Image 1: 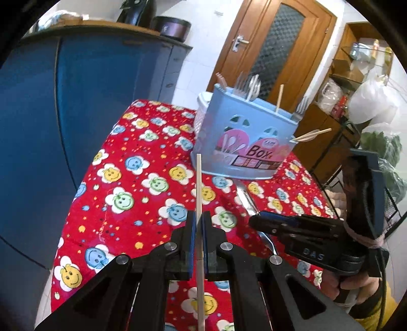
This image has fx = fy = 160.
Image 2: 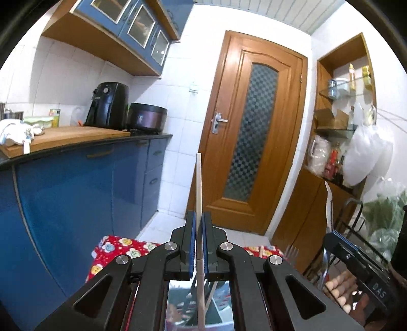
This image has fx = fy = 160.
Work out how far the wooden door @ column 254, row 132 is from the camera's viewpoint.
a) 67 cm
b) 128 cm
b) 128 cm
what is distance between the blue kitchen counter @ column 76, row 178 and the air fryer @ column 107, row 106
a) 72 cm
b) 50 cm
b) 50 cm
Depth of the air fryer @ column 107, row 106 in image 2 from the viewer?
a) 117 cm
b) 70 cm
b) 70 cm
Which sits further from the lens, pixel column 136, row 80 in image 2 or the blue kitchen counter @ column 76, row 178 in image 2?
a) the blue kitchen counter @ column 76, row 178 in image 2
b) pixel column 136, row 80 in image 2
b) pixel column 136, row 80 in image 2
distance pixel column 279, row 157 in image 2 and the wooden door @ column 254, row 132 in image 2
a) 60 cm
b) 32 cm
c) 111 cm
b) 32 cm
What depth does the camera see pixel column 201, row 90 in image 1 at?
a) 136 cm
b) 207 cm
a) 136 cm
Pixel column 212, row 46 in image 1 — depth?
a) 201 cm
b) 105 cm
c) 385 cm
b) 105 cm
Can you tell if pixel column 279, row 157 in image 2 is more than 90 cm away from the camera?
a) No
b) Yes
b) Yes
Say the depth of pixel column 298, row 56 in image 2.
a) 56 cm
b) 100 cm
b) 100 cm
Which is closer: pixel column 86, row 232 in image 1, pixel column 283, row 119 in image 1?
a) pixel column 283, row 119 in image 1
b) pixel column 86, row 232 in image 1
b) pixel column 86, row 232 in image 1
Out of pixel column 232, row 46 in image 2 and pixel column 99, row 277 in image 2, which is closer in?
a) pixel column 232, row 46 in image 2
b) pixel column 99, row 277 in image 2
b) pixel column 99, row 277 in image 2
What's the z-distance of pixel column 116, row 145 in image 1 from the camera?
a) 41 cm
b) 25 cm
b) 25 cm
